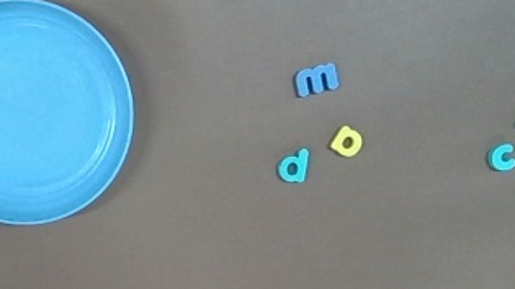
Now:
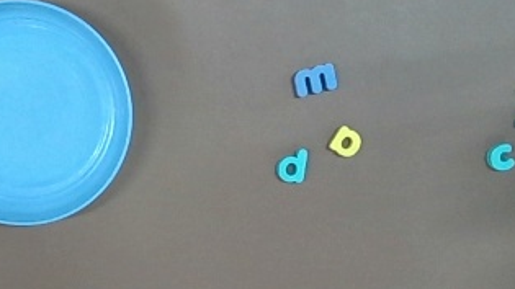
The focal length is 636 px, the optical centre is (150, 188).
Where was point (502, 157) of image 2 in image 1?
[503, 157]
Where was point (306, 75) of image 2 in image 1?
[307, 75]
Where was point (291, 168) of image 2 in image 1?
[292, 168]
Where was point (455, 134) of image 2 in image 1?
[456, 134]
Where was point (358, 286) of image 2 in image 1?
[359, 286]
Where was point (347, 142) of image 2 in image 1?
[348, 142]
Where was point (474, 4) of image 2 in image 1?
[476, 4]
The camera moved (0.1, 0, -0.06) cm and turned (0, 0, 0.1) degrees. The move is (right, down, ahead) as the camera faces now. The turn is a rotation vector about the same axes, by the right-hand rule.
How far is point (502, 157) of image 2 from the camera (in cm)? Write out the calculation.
In image 1: (503, 157)
Lens distortion: small
Corrected for the turn = (503, 157) rotated by (0, 0, -0.1) degrees = (503, 156)
Parallax in x = 503 - 502 = 1 px, too small to triangulate
Depth by eye ≈ 59.0 cm
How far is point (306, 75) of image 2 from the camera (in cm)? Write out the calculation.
In image 1: (307, 75)
Lens distortion: small
Corrected for the turn = (307, 75) rotated by (0, 0, -0.1) degrees = (307, 75)
Parallax in x = 307 - 306 = 1 px, too small to triangulate
Depth by eye ≈ 57.2 cm
